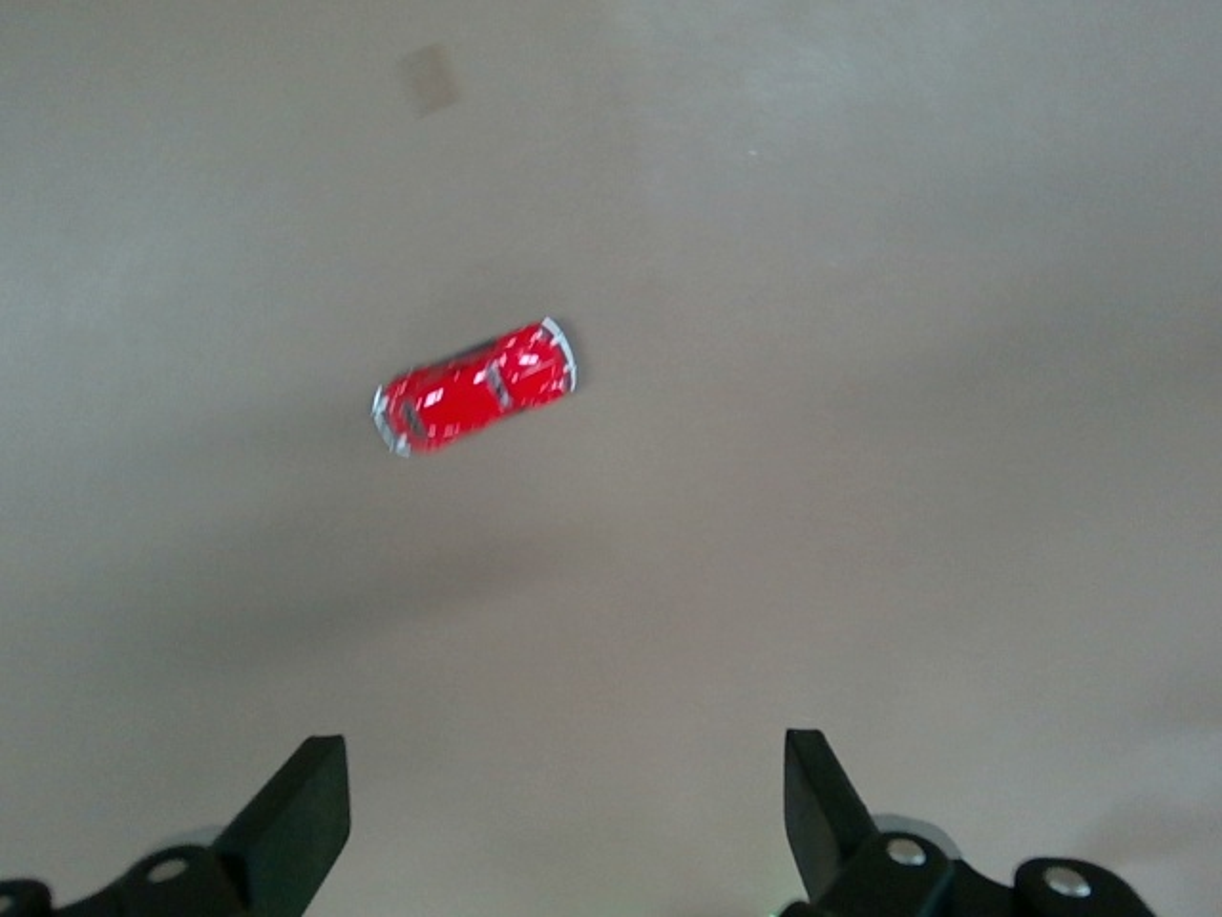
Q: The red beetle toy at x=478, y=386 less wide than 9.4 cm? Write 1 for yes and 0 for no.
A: 1
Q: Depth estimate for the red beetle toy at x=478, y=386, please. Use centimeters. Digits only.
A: 41.6
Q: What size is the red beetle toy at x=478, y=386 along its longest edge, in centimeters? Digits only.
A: 12.2
